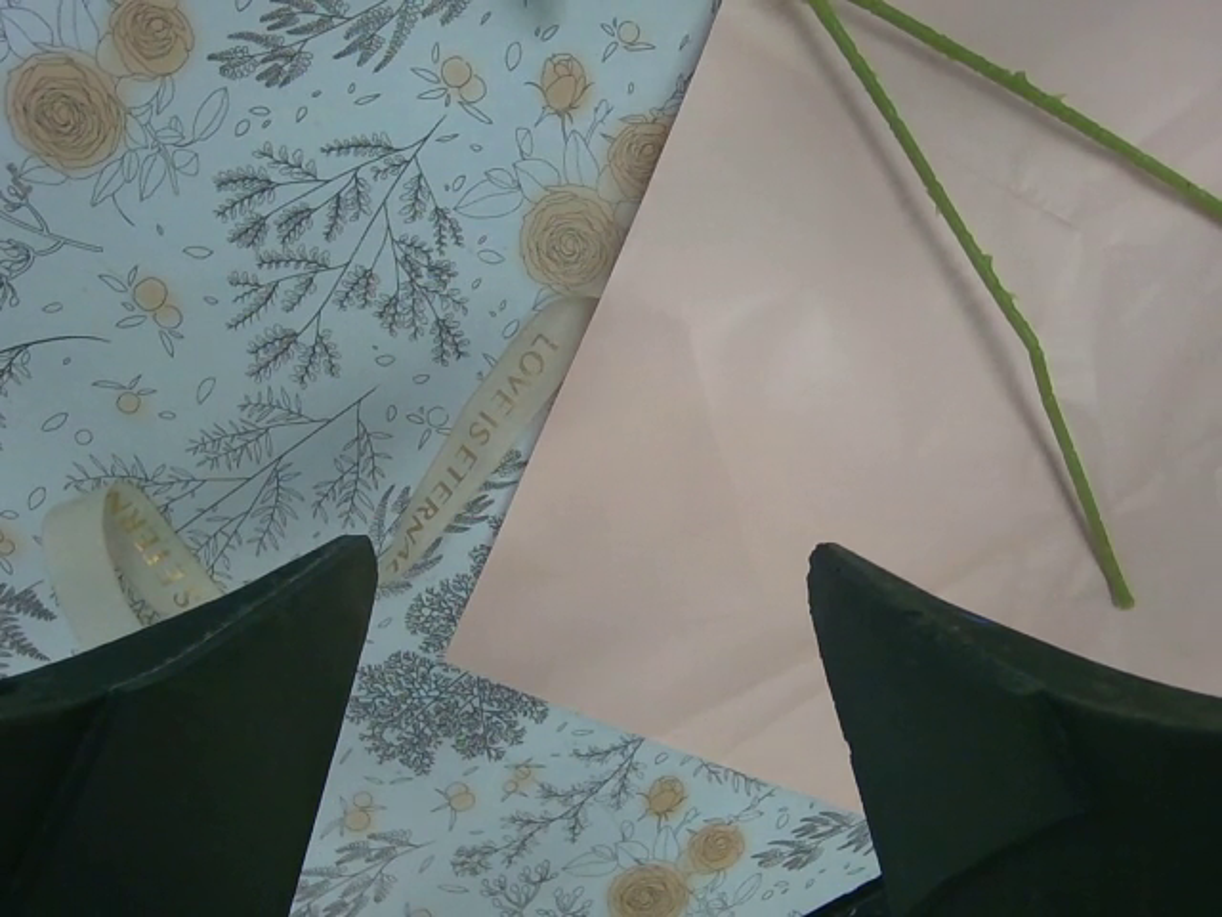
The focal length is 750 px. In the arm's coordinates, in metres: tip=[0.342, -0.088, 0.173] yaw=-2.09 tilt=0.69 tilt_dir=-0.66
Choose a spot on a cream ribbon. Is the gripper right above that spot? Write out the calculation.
Cream ribbon: at (121, 564)
Spot straight below the gripper: (551, 435)
Gap right in the picture ≈ -0.165 m
Gap up in the picture ≈ -0.046 m
Picture right, in the arm's axes = (cos(yaw), sin(yaw)) = (cos(-2.09), sin(-2.09)) = (-0.496, -0.868)
Picture up, in the arm's axes = (-sin(yaw), cos(yaw)) = (0.868, -0.496)
Move = gap right * picture right + gap up * picture up = -0.165 * (-0.496, -0.868) + (-0.046) * (0.868, -0.496) = (0.042, 0.166) m
New position = tip + move = (0.342, -0.088) + (0.042, 0.166) = (0.384, 0.078) m
Distance to move = sqrt(0.042^2 + 0.166^2) = 0.171 m
Lined up (within 0.02 m)? 0.171 >= 0.02, so no
